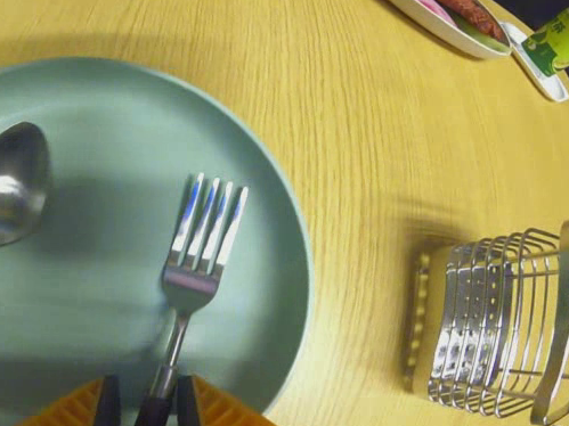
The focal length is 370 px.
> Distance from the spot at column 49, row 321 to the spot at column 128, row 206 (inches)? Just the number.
2.6
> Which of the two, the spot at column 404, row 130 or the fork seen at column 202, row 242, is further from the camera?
spot at column 404, row 130
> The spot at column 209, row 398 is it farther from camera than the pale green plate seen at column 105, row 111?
No
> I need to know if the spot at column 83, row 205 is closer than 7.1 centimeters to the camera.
No
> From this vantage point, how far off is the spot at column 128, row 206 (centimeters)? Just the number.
14.9
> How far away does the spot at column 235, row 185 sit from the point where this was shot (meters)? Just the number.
0.164
